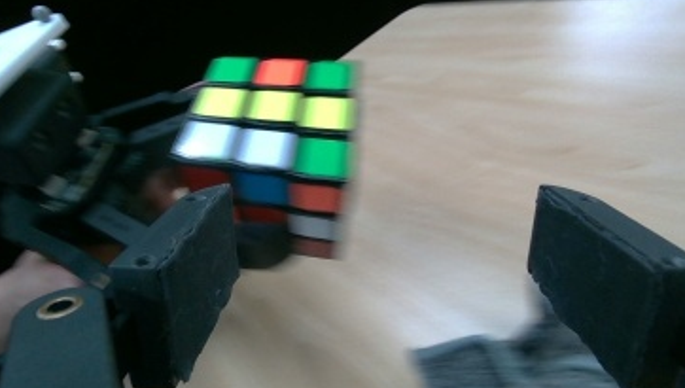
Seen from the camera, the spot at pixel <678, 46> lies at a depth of 0.32 m.
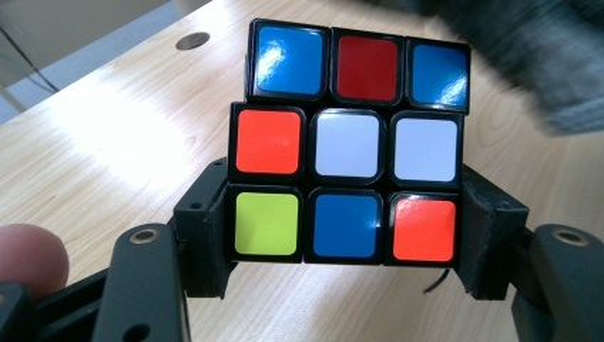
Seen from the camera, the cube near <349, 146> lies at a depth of 0.08 m.
